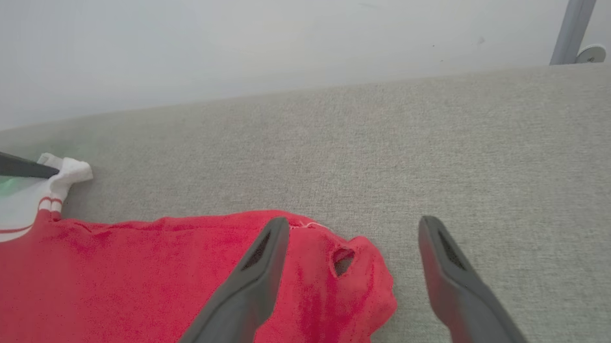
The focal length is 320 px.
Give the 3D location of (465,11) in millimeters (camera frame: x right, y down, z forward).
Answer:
(218, -220, 413)

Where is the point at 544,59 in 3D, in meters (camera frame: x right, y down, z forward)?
(0.360, -0.170, 0.440)

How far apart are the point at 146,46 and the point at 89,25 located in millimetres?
81

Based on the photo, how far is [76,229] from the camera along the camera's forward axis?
26.8 centimetres

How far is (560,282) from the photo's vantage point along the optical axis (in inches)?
6.25

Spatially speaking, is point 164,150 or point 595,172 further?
point 164,150

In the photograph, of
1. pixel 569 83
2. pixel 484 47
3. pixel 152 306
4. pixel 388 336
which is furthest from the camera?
pixel 484 47

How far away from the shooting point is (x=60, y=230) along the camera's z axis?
10.78 inches

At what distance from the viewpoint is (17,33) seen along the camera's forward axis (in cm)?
53.7

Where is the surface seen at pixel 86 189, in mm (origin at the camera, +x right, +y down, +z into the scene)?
(-199, 17, 317)

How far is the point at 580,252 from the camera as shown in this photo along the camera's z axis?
0.165 metres

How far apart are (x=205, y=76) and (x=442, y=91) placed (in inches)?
15.78

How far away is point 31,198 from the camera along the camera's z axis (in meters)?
0.317

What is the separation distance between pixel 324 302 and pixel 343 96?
0.702 feet

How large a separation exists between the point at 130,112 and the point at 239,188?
232 millimetres

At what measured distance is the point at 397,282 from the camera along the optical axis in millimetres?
181

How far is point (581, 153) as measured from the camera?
20.8 cm

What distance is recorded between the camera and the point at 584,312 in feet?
0.482

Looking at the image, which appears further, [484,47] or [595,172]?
[484,47]

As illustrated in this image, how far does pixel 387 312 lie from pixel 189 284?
0.414 feet

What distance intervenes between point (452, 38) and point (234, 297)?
487mm

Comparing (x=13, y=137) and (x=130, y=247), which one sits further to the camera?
(x=13, y=137)

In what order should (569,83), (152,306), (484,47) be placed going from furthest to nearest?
(484,47)
(569,83)
(152,306)
